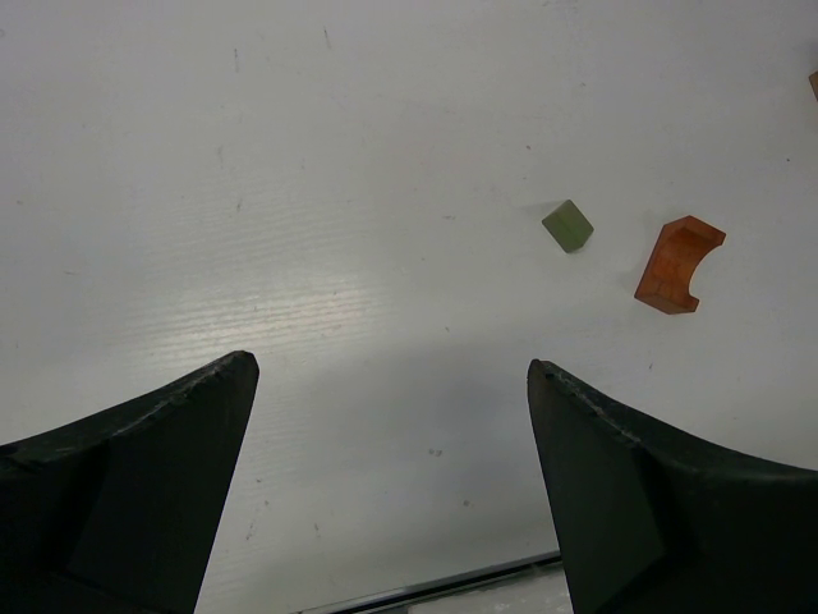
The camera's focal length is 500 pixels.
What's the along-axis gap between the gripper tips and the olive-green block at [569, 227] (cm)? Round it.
19 cm
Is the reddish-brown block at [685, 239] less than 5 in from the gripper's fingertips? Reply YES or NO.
NO
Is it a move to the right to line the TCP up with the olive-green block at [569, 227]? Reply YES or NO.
YES
